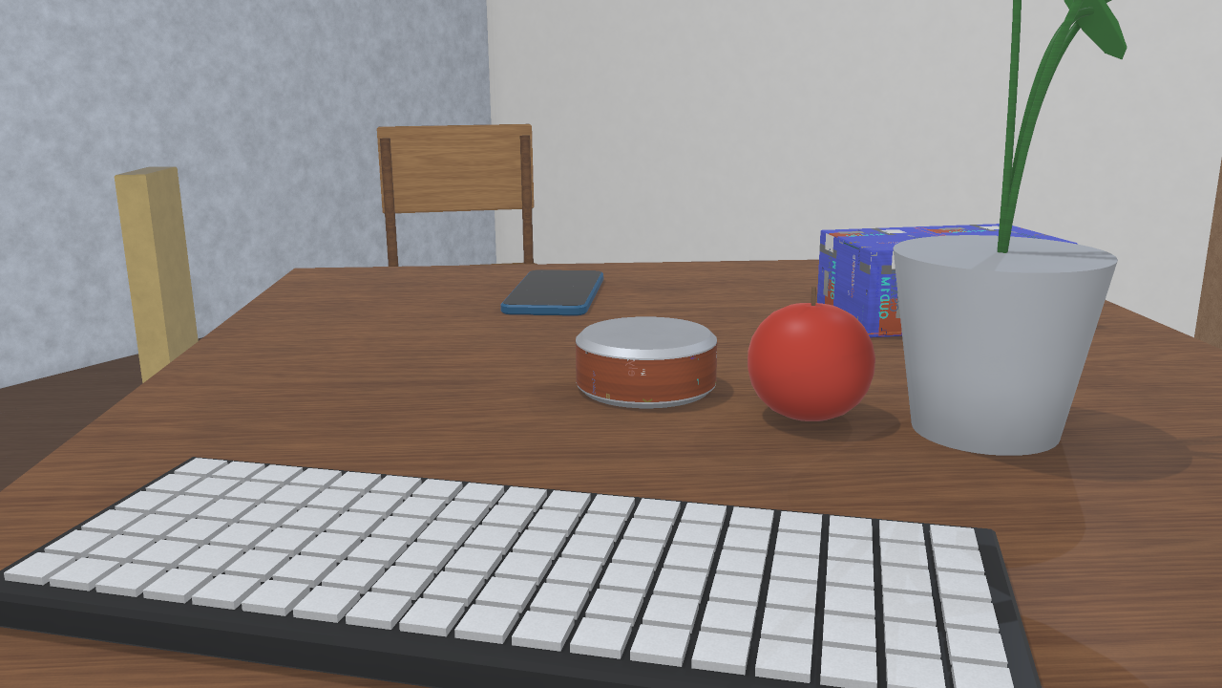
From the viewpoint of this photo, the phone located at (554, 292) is eighty-three centimetres away.
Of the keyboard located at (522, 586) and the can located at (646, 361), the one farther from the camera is the can.
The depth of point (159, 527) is thirty-nine centimetres.
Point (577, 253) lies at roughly five hundred one centimetres from the camera.
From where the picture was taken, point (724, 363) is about sixty-six centimetres away.
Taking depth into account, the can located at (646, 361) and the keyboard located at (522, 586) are twenty-four centimetres apart.
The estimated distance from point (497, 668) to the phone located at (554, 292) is fifty-four centimetres.
